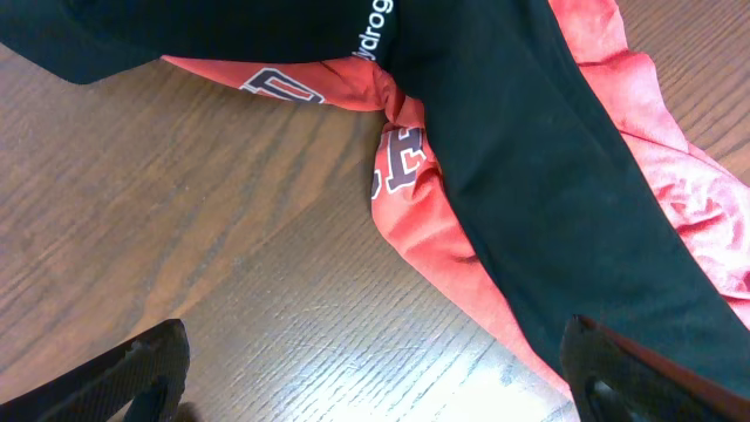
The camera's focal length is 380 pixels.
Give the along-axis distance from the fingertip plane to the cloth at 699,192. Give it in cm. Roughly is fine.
Around 16 cm forward.
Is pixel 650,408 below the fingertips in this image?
Yes.
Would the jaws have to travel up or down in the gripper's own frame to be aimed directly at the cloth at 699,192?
It's down in the gripper's frame.
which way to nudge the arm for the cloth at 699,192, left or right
Right, I think.
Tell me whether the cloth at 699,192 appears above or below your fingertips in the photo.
The cloth at 699,192 appears above the fingertips in the photo.
